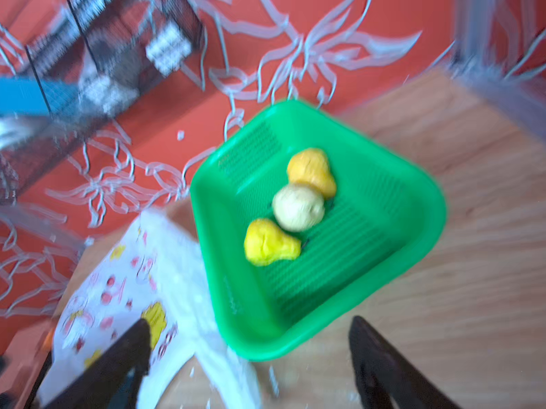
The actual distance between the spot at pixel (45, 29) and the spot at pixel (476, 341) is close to 734 mm.
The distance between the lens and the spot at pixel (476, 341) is 237 mm.
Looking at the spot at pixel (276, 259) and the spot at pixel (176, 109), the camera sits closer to the spot at pixel (276, 259).
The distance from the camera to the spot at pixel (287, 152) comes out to 505 mm.
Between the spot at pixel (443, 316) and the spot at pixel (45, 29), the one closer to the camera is the spot at pixel (443, 316).
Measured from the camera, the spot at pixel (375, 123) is 449 mm away.
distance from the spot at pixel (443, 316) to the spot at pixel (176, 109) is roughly 565 mm
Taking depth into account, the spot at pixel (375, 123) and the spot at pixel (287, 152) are 176 mm apart.
